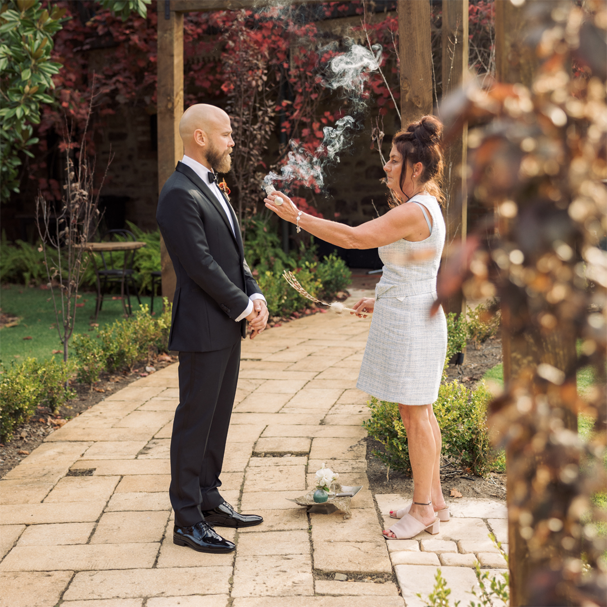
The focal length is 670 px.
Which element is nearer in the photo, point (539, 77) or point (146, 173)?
point (539, 77)

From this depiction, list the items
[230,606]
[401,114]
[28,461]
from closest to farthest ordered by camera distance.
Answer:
1. [230,606]
2. [28,461]
3. [401,114]

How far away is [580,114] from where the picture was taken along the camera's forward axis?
95cm

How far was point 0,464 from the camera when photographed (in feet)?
12.0

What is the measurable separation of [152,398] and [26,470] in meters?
1.21

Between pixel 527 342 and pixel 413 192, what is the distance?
55.7 inches

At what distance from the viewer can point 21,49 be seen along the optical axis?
619 cm

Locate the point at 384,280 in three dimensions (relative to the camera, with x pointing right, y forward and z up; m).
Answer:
(0.33, 2.71, 0.09)

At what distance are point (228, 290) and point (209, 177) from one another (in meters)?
0.49

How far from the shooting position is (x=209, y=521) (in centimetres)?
287

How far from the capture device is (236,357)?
9.53 feet

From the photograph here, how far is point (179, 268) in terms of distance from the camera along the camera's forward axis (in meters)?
2.76

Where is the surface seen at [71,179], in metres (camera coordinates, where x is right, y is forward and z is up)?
(-1.91, 5.46, 1.02)

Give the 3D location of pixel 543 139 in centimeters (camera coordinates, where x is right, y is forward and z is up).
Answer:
(33, 93, 23)

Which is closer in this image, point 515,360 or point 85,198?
point 515,360

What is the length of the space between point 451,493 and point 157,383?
8.60 ft

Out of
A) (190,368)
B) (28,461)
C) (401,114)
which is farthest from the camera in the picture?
(401,114)

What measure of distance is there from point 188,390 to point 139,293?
576 centimetres

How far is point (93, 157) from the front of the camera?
11.6 metres

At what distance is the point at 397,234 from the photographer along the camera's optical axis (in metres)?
2.54

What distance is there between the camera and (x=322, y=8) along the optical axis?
891cm

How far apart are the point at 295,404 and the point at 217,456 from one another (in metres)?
1.56

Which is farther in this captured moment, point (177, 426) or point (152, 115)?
point (152, 115)
